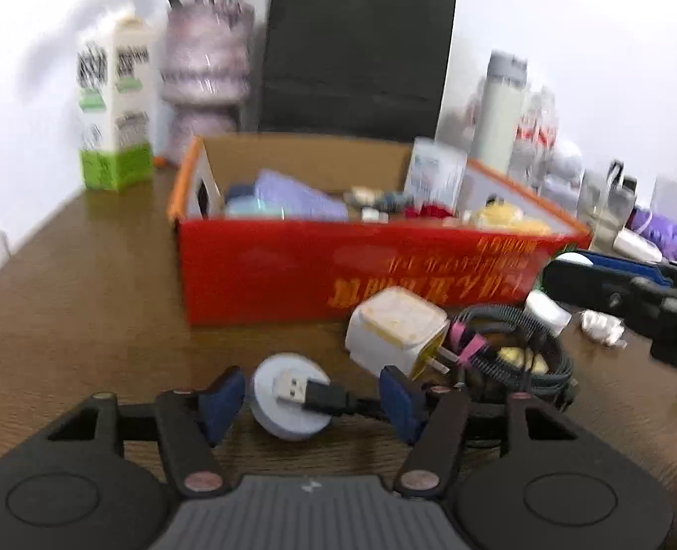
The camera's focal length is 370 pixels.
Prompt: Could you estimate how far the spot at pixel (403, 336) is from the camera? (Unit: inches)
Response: Approximately 7.1 inches

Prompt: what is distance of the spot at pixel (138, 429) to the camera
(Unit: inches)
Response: Approximately 3.3 inches

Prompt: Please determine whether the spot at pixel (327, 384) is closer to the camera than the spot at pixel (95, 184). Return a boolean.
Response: True

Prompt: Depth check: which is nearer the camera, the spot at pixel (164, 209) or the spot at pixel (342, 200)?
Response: The spot at pixel (164, 209)

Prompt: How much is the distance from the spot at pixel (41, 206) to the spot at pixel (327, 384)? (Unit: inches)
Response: Approximately 28.4 inches

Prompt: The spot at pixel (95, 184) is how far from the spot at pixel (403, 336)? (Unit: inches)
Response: Approximately 16.3 inches

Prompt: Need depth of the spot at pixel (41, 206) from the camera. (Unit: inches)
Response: Approximately 21.6 inches

